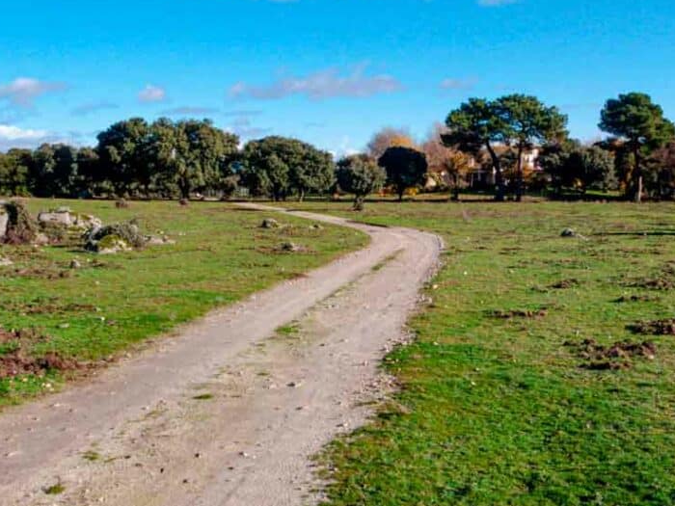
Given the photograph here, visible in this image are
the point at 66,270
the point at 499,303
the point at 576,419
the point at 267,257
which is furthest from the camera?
the point at 267,257

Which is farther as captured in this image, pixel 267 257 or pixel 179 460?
pixel 267 257

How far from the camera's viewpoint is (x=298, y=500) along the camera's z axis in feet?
31.8

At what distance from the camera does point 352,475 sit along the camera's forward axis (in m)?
10.4

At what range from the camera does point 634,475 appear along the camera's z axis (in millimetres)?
10048

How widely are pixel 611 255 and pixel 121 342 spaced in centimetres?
2812

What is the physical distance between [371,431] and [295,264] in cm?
2315

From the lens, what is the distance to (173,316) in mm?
21889

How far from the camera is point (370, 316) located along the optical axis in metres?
22.8

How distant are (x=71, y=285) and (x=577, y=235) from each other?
3549 cm

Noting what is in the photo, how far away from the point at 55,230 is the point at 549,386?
37448mm

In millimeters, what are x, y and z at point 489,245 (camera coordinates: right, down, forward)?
(9623, -486, 45921)

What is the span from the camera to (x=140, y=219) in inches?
2476

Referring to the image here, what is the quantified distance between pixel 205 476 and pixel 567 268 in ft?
84.9

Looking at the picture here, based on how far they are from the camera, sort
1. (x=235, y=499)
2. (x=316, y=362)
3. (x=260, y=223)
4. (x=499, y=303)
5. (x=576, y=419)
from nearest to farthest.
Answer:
1. (x=235, y=499)
2. (x=576, y=419)
3. (x=316, y=362)
4. (x=499, y=303)
5. (x=260, y=223)

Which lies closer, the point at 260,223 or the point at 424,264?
the point at 424,264

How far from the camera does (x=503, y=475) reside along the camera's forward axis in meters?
10.2

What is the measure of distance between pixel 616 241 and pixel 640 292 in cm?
2254

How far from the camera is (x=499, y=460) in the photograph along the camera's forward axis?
35.5 ft

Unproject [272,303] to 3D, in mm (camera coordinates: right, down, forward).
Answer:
(-2195, 1702, 24901)

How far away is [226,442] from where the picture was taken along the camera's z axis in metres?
12.0

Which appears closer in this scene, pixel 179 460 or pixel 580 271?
pixel 179 460

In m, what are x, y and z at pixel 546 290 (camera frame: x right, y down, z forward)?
(7.69, 1.38, 26.63)
